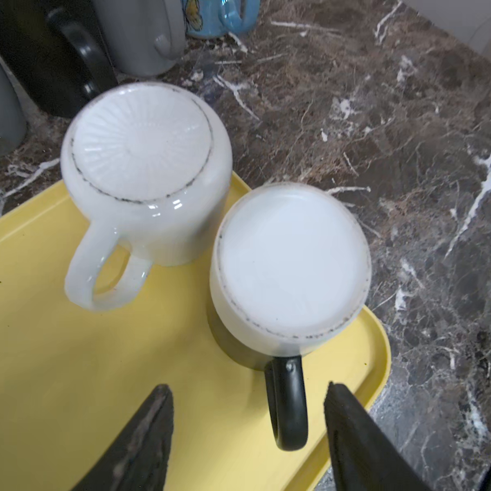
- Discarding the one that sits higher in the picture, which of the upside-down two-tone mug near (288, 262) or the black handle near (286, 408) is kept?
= the black handle
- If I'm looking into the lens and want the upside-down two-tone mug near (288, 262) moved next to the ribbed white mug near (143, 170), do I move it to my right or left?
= right
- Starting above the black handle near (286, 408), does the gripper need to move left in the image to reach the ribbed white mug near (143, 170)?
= yes
